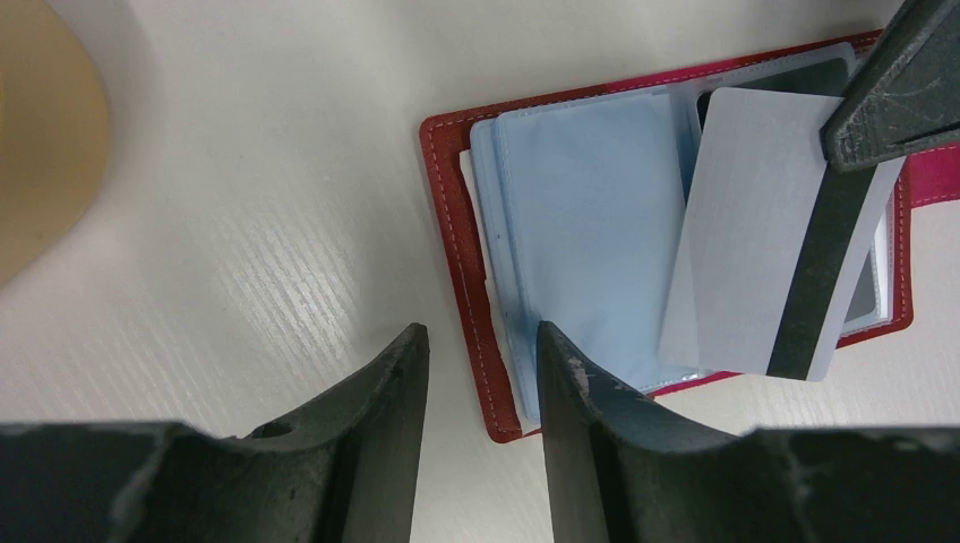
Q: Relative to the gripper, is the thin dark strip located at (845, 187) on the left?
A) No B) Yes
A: A
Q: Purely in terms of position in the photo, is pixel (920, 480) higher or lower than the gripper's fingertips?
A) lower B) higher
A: A
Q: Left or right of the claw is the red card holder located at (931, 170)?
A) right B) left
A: A
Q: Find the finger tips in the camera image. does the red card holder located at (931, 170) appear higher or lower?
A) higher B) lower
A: A
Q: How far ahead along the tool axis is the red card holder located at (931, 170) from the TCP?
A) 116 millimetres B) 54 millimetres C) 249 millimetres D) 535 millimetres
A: B
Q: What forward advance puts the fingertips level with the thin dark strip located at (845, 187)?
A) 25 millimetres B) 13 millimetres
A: A
